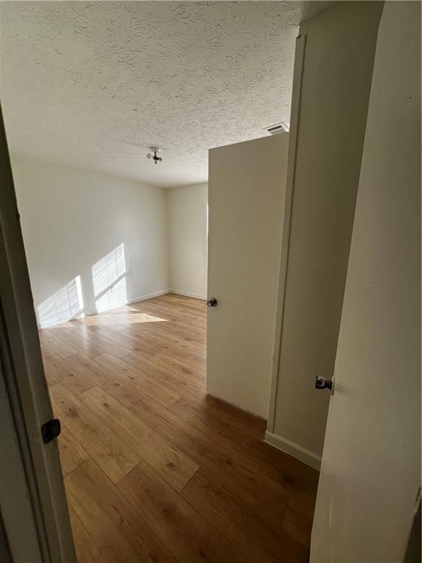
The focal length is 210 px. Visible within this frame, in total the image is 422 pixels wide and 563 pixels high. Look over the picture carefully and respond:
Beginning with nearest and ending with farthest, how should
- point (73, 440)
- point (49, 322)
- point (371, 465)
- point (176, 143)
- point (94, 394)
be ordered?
point (371, 465) < point (73, 440) < point (94, 394) < point (176, 143) < point (49, 322)

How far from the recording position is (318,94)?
1051 mm

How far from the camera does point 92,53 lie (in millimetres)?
1249

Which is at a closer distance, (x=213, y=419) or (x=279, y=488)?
(x=279, y=488)

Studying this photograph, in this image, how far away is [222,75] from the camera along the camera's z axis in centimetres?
142

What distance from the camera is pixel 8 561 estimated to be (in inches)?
19.2

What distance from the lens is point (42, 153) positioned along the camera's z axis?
283 cm

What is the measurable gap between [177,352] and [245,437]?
1.35 meters

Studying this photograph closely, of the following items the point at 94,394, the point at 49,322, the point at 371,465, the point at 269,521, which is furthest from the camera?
the point at 49,322

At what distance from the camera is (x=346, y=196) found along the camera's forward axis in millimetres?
1035

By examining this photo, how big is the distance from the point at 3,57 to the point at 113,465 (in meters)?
2.58

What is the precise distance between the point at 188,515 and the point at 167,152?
3.37 m

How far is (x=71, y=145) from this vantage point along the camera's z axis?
2.55 metres

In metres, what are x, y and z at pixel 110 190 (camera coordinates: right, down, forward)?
(-1.86, -1.69, 3.96)

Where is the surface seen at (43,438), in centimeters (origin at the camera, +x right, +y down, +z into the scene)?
(-41, 39, 53)

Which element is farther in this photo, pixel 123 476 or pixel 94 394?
pixel 94 394

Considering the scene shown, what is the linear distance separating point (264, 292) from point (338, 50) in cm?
128

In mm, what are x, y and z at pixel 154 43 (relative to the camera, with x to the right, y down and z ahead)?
(-314, -1330, 1193)

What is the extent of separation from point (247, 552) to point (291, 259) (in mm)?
1432

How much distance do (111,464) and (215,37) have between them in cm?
257

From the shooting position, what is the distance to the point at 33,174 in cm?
308

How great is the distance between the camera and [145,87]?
1547mm

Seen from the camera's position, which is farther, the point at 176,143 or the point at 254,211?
the point at 176,143
